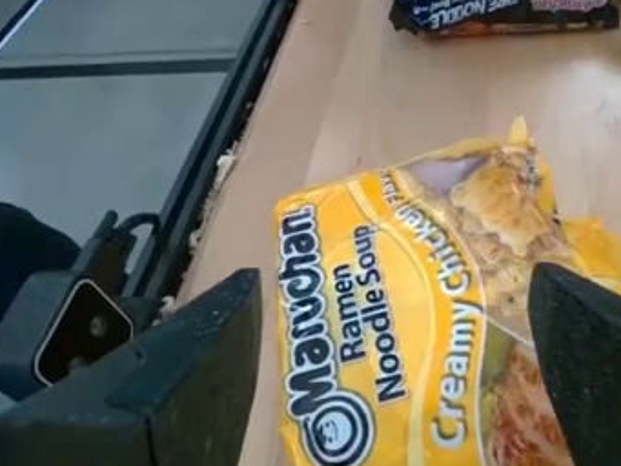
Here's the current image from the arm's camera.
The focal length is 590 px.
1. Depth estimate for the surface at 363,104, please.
Depth: 34.9 cm.
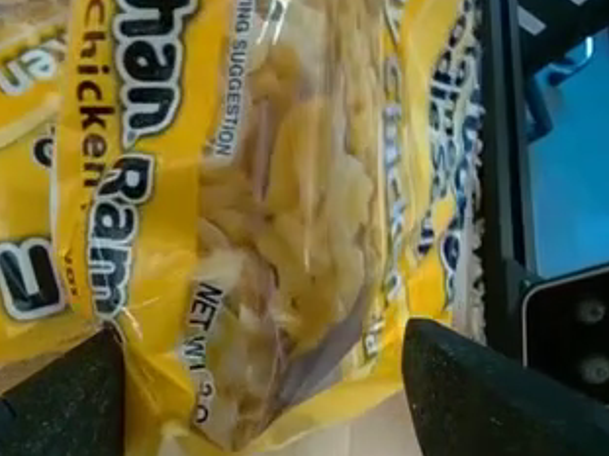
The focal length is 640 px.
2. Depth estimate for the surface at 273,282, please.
Depth: 9.2 cm.
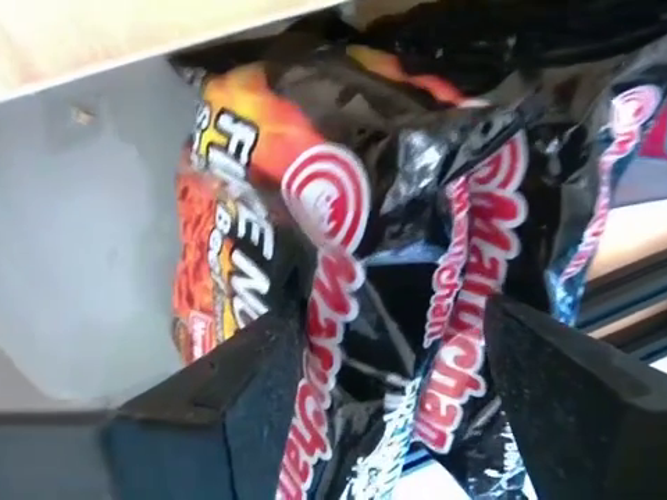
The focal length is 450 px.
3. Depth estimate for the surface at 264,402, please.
Depth: 7.6 cm.
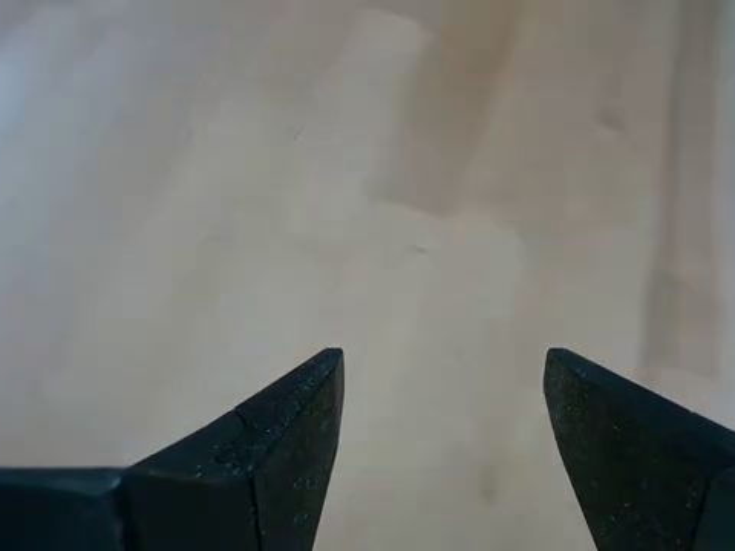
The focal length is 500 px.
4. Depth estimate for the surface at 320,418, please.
Depth: 8.5 cm.
